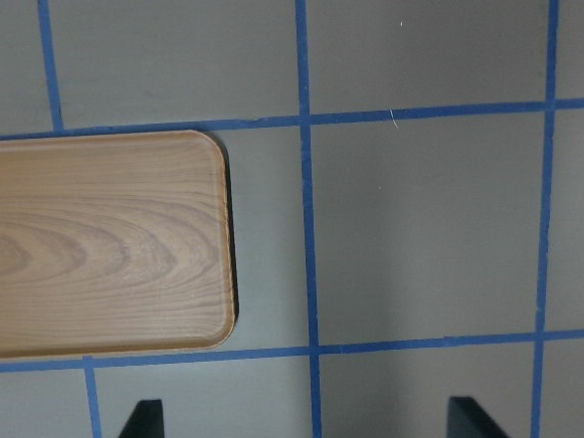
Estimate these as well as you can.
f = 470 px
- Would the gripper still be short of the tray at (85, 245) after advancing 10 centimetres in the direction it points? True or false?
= true
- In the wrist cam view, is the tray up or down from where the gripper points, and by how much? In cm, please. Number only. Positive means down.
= -1.8
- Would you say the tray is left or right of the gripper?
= left
